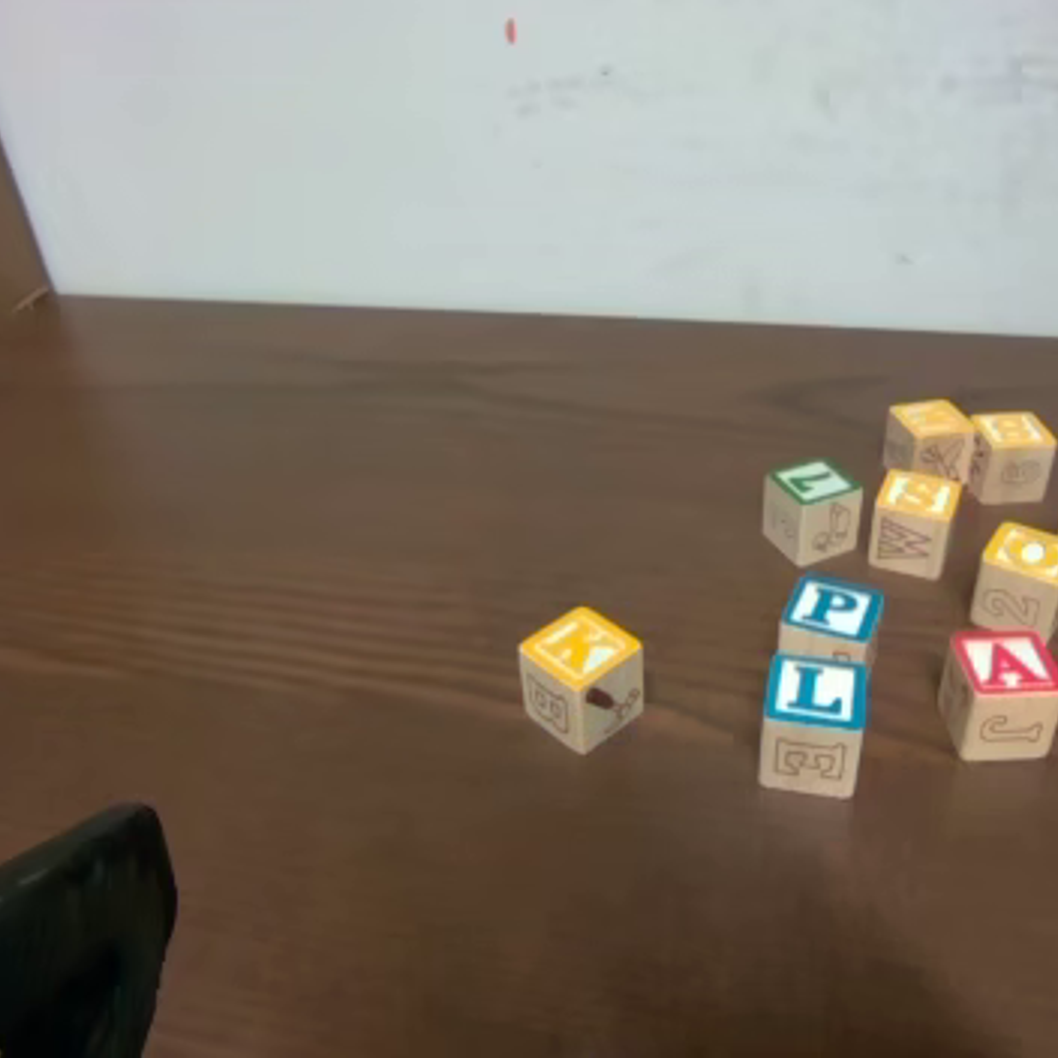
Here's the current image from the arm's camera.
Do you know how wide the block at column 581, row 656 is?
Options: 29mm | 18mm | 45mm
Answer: 45mm
